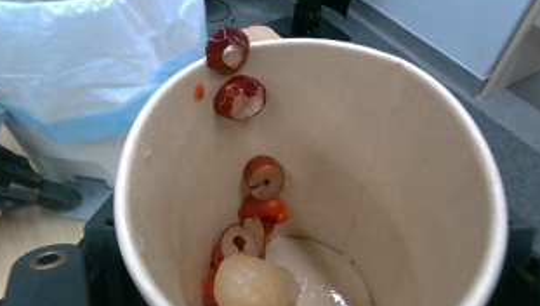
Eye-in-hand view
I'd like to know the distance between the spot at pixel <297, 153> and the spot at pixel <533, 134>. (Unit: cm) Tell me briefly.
I get 155.3 cm.

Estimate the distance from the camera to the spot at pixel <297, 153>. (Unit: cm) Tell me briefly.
The depth is 13.8 cm.

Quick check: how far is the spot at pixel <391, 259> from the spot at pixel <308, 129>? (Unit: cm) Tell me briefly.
That's roughly 5.0 cm.

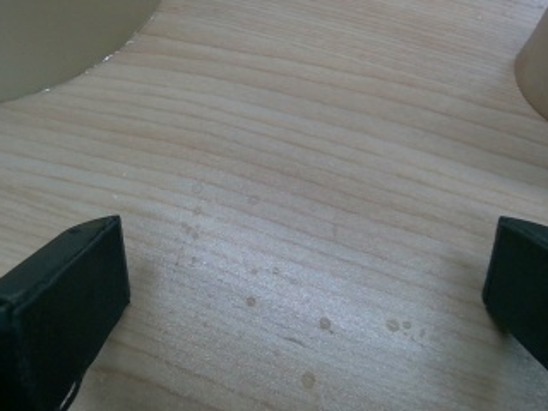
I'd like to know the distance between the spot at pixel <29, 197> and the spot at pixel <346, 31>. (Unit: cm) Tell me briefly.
I get 12.4 cm.

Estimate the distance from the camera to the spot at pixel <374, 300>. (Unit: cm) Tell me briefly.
The depth is 9.7 cm.

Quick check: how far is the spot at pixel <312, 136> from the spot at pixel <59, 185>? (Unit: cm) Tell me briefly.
That's roughly 8.0 cm.

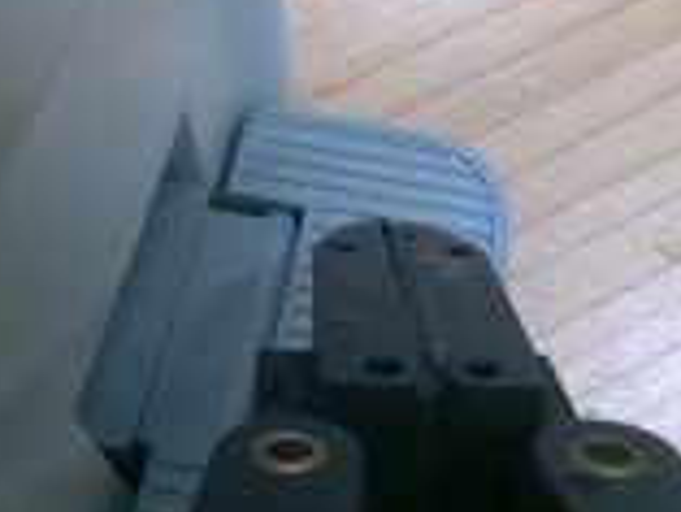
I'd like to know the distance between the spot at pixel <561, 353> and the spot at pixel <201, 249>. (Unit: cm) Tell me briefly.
I get 5.3 cm.

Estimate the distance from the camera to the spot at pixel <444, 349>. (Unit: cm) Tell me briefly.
The depth is 8.1 cm.

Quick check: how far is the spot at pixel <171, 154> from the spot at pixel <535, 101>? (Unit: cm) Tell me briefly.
That's roughly 6.7 cm.

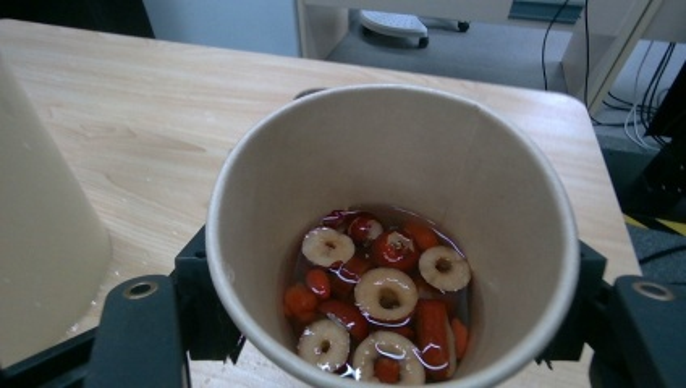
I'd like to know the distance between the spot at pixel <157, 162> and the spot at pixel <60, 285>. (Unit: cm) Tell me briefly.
I get 12.9 cm.

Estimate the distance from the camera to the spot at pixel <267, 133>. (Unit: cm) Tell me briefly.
The depth is 8.5 cm.

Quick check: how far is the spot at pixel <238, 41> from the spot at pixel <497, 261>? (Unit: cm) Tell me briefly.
That's roughly 171.8 cm.

